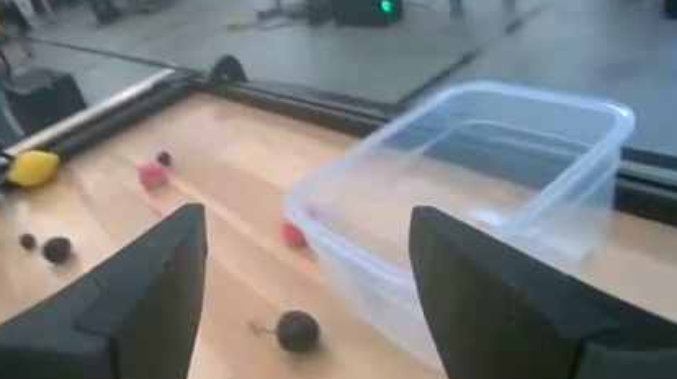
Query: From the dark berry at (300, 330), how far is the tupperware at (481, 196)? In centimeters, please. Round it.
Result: Approximately 17 cm.
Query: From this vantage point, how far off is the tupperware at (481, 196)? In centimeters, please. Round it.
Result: Approximately 38 cm.
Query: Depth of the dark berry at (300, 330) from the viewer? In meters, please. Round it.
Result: Approximately 0.31 m.
